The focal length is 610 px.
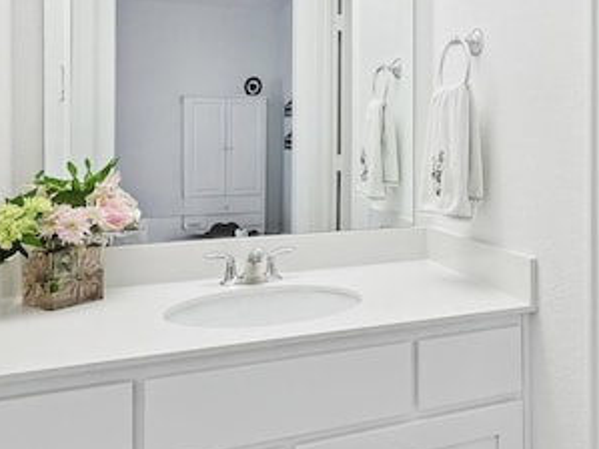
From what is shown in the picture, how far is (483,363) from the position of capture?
4.26 ft

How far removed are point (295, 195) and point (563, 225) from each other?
0.82 metres

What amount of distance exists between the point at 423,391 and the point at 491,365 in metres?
0.16

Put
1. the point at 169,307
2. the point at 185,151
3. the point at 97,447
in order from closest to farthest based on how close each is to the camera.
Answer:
the point at 97,447 < the point at 169,307 < the point at 185,151

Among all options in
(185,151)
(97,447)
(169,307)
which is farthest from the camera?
(185,151)

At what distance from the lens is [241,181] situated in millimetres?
1766

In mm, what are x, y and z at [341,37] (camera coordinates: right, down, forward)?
(123, -549, 1765)

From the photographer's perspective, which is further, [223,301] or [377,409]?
[223,301]

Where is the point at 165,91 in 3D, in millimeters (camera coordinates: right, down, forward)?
(-340, -354, 1682)

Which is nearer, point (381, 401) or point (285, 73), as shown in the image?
point (381, 401)

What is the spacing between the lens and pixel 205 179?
1.74m

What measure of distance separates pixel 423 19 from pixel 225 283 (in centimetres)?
95

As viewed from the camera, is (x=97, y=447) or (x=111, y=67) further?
(x=111, y=67)

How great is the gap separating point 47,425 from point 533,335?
0.92m

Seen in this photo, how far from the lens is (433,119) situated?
156 centimetres

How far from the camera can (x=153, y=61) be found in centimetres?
167

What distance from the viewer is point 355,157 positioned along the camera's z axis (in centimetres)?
181

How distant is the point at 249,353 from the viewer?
119 centimetres

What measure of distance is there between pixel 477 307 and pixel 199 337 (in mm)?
563

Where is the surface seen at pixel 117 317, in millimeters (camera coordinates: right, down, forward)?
(-353, 180, 1381)

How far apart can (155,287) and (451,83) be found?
37.1 inches

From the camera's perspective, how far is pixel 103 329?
129 centimetres

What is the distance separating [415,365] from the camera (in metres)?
1.26
